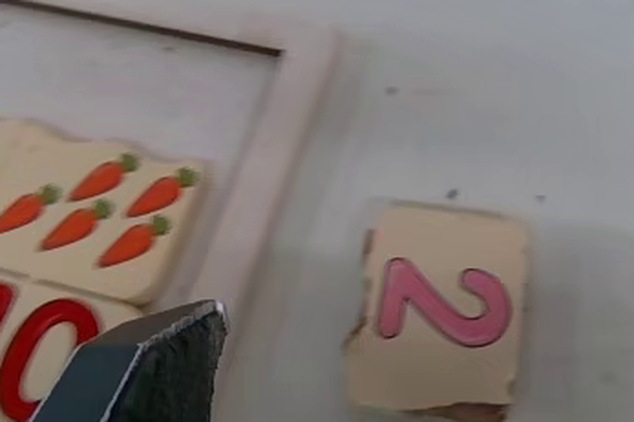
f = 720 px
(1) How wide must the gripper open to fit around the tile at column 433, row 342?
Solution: The span of the tile at column 433, row 342 from edge to edge is 2.6 centimetres.
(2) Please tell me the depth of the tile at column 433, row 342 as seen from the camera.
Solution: Measured from the camera, the tile at column 433, row 342 is 11.5 centimetres away.
